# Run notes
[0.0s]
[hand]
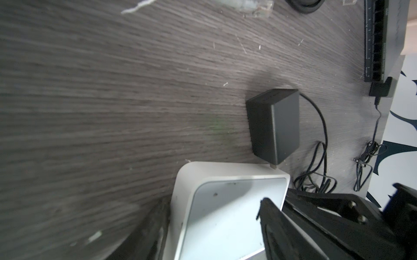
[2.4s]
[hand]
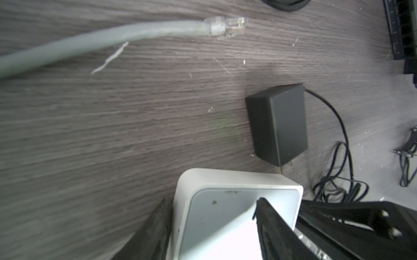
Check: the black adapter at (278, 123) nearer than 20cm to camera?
yes

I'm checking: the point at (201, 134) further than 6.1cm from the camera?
yes

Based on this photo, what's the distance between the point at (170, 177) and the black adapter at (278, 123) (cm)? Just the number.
7.9

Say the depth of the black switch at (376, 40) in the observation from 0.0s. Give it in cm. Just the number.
22.1

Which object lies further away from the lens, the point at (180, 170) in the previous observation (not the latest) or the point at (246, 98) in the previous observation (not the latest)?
point at (246, 98) in the previous observation (not the latest)

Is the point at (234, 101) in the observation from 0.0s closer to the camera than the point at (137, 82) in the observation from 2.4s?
no

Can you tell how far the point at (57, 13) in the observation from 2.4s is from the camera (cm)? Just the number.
6.5

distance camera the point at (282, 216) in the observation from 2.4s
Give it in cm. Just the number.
11.5

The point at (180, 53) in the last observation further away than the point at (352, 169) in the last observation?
no

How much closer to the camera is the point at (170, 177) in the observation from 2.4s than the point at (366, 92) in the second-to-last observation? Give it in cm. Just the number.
18.9

